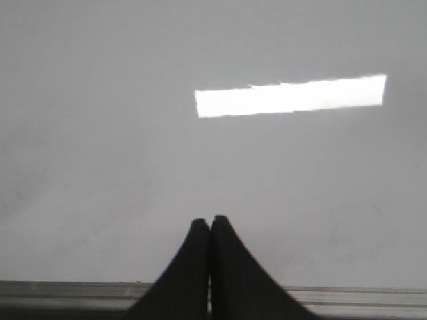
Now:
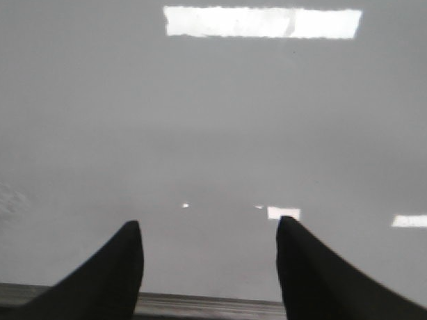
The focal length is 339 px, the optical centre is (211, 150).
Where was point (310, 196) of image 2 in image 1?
[363, 153]
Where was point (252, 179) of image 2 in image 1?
[290, 140]
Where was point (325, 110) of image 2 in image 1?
[366, 61]
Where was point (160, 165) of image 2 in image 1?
[184, 135]
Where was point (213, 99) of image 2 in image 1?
[238, 64]
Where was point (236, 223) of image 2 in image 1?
[275, 191]
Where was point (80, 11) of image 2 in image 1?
[105, 2]
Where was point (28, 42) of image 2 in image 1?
[55, 34]
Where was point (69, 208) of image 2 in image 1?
[83, 188]
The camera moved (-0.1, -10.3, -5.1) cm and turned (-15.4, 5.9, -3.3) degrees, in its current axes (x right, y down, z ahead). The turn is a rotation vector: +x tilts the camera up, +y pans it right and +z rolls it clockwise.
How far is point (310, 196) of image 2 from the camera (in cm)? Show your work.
Same point in image 1: (363, 153)
Lens distortion: small
With the camera's turn undone = (363, 153) rotated by (15.4, -5.9, 3.3) degrees = (329, 69)
Parallax in y = 69 − 196 = -127 px
Pixels from centre = 69 − 150 = -81 px
Depth = (focal length × move down − pixels from centre × move ahead) / parallax = (339 × (-10.3) − (-81) × (-5.1)) / (-127) = (-3491.7 − 413.1) / (-127) = -3904.8 / (-127) = 30.7 cm
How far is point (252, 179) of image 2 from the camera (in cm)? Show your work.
Same point in image 1: (290, 140)
Lens distortion: small
With the camera's turn undone = (290, 140) rotated by (15.4, -5.9, 3.3) degrees = (259, 51)
Parallax in y = 51 − 179 = -128 px
Pixels from centre = 51 − 150 = -99 px
Depth = (focal length × move down − pixels from centre × move ahead) / parallax = (339 × (-10.3) − (-99) × (-5.1)) / (-128) = (-3491.7 − 504.9) / (-128) = -3996.6 / (-128) = 31.2 cm
